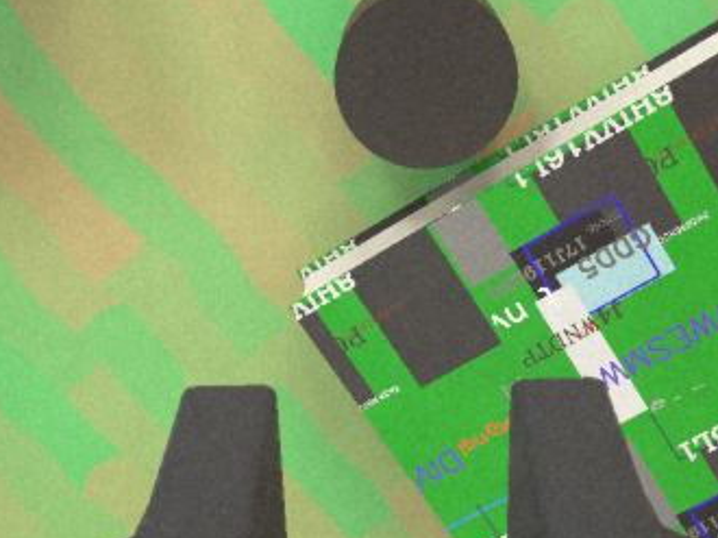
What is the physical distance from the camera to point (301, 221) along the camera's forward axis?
0.241 metres

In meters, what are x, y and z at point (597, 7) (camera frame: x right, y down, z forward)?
(0.048, -0.052, 0.222)

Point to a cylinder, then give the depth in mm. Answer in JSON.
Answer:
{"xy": [425, 70], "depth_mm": 204}

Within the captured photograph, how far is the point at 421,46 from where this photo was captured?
0.665 feet

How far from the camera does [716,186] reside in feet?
0.701

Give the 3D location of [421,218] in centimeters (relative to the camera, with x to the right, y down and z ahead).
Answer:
(1.3, -1.0, 23.2)

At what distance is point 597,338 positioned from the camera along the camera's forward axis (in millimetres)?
226

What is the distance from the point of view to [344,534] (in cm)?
26.9

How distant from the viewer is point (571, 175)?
214 millimetres

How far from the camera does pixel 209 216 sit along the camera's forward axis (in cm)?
24.1

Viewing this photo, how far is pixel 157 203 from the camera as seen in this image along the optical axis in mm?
241
